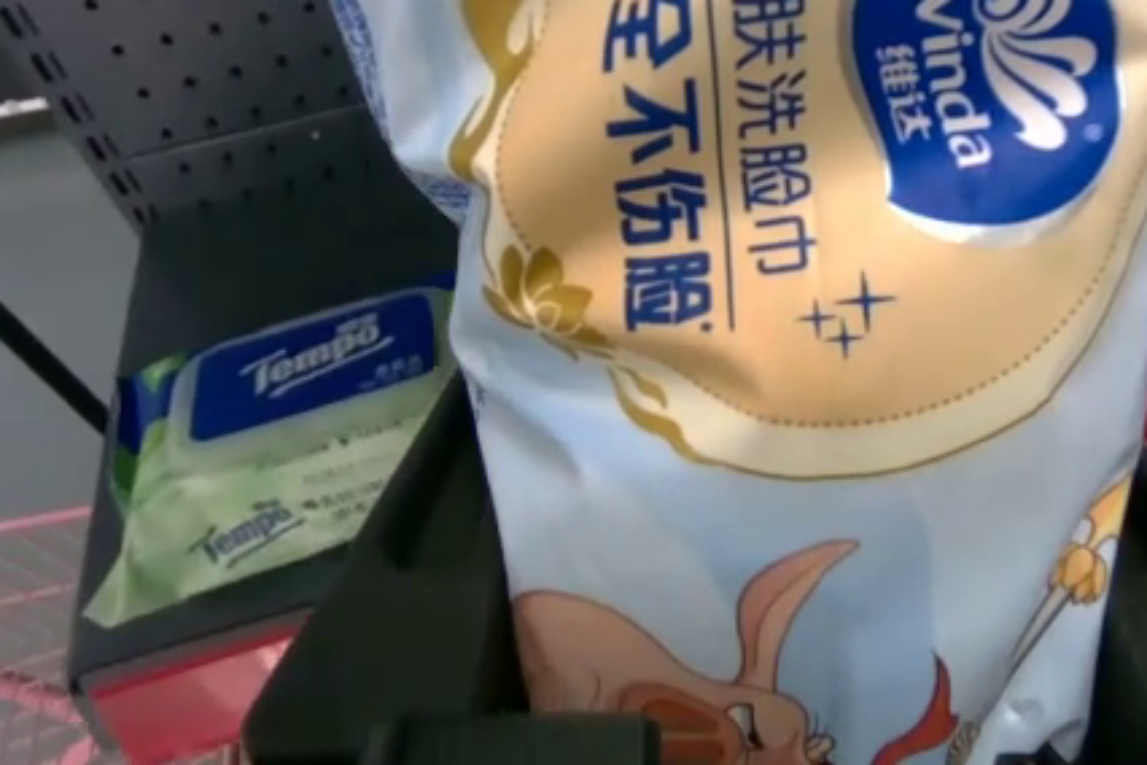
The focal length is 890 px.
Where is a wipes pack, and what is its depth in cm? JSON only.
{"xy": [270, 426], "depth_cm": 32.5}
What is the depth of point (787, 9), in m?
0.071
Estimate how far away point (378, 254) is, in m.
0.486
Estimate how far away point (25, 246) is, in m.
1.910
